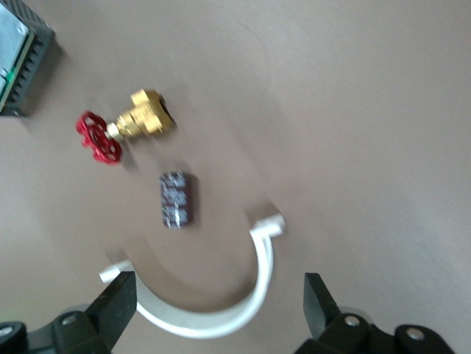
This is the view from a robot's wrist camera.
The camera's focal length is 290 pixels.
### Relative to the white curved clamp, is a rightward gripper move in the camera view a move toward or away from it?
away from

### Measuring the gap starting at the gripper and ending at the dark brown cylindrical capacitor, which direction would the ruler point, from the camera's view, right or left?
left

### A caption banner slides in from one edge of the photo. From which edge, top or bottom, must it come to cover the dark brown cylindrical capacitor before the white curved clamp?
top

